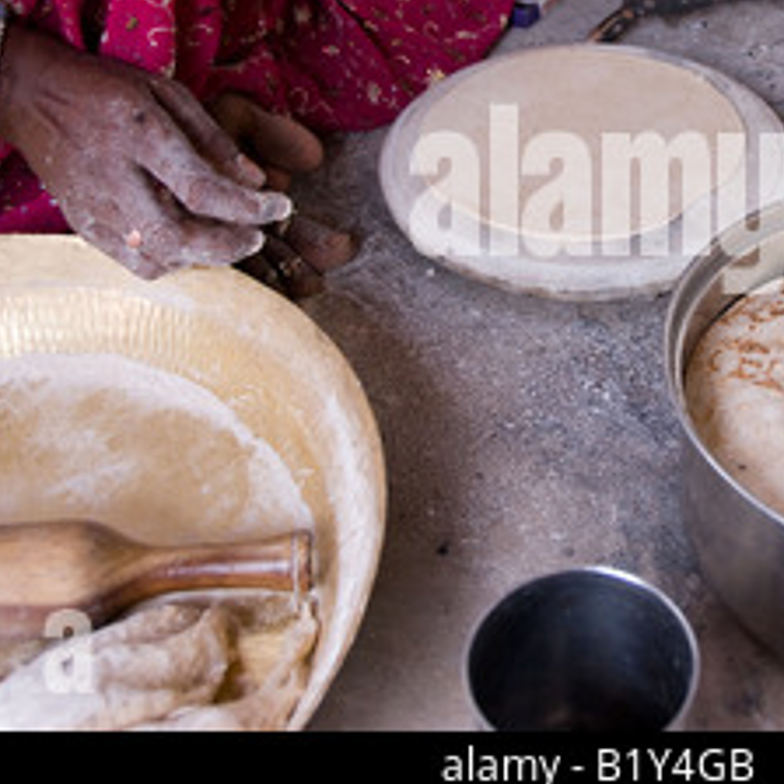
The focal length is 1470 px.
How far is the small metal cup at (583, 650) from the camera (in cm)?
61.8
